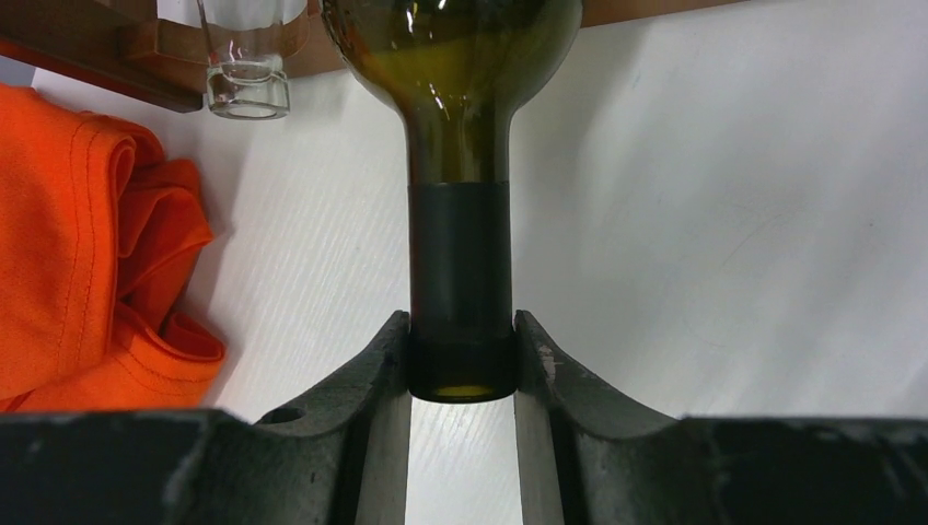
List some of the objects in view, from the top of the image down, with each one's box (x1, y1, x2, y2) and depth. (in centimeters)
1. clear glass: [197, 0, 306, 120]; 18.4 cm
2. orange cloth: [0, 84, 224, 411]; 18.4 cm

